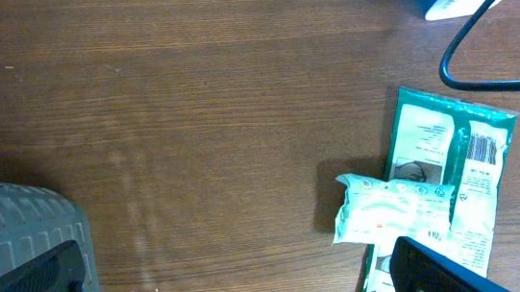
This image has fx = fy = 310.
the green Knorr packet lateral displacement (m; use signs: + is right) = +0.246
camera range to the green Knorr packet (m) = 0.356
